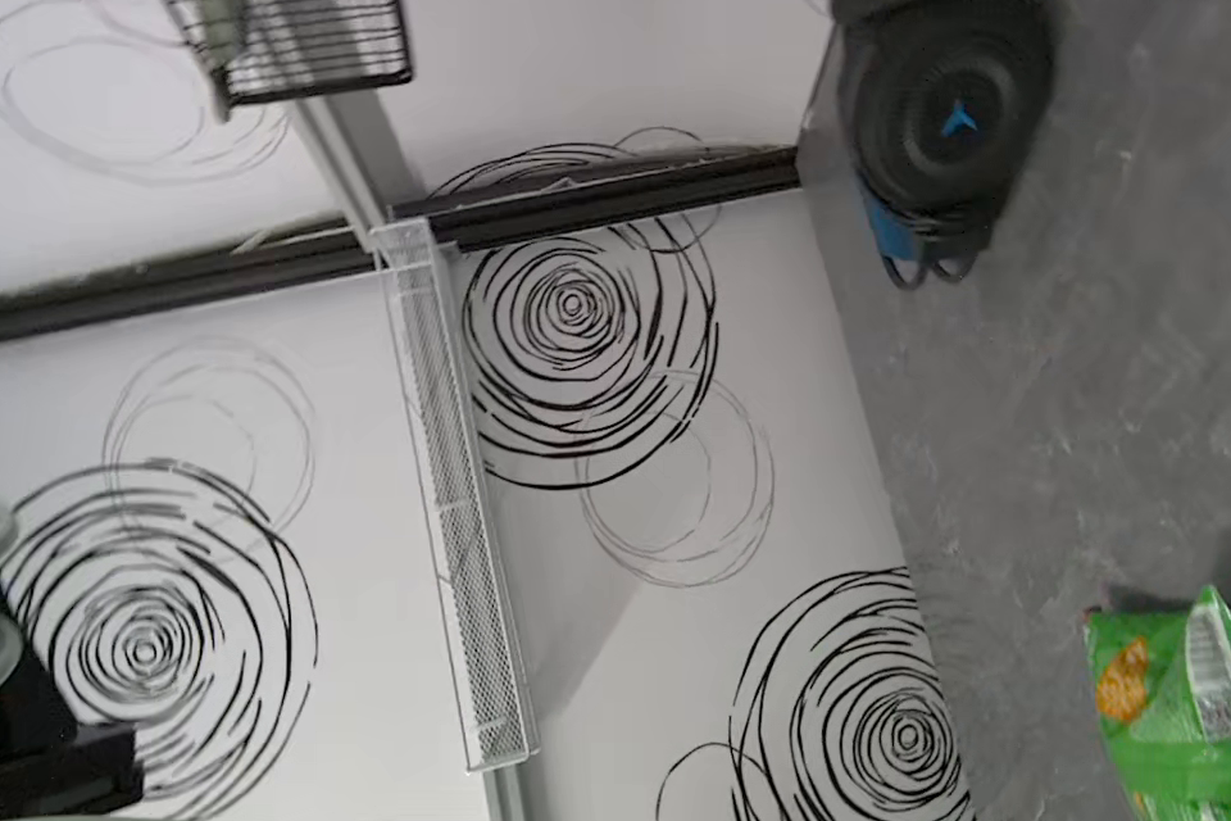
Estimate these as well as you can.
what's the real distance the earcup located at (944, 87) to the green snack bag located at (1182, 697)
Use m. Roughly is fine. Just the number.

0.27

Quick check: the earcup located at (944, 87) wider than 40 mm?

yep

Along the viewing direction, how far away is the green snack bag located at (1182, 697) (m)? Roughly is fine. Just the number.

0.35

